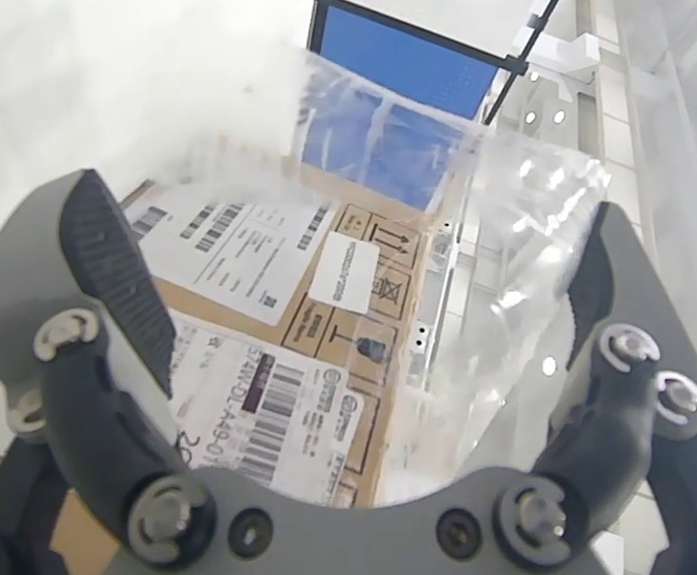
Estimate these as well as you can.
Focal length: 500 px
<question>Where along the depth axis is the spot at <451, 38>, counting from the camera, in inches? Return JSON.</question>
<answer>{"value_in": 87}</answer>
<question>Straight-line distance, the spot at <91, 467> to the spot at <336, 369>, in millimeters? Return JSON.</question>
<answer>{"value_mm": 153}</answer>
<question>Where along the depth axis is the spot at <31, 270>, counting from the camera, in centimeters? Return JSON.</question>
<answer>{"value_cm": 8}</answer>
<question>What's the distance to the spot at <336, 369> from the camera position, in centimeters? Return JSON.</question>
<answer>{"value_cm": 22}</answer>
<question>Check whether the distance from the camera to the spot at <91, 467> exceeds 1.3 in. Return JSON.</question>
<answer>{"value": true}</answer>
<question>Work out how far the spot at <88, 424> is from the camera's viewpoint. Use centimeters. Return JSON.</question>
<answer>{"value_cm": 7}</answer>
